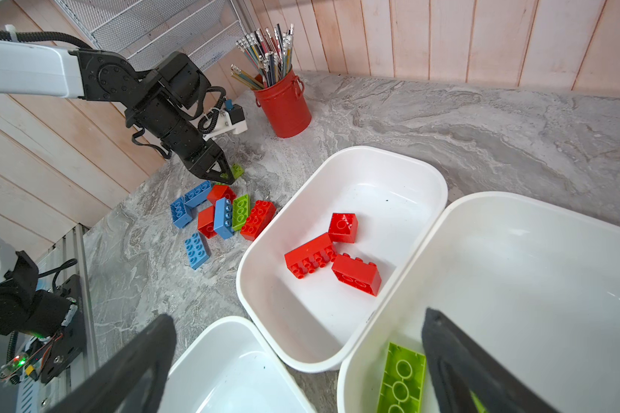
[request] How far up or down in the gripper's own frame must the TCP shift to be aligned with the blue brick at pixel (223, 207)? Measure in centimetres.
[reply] down: 15.0 centimetres
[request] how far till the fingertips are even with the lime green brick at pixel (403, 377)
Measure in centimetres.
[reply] 6.0 centimetres
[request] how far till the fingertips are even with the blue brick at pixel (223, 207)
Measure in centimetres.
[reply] 31.9 centimetres
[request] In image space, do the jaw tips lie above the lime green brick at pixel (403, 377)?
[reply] yes
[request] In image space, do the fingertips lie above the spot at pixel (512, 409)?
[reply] yes
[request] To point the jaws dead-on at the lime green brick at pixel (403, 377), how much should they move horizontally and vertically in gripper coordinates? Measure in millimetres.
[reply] right: 95 millimetres, down: 152 millimetres
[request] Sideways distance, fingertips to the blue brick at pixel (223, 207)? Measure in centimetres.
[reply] left: 12.3 centimetres
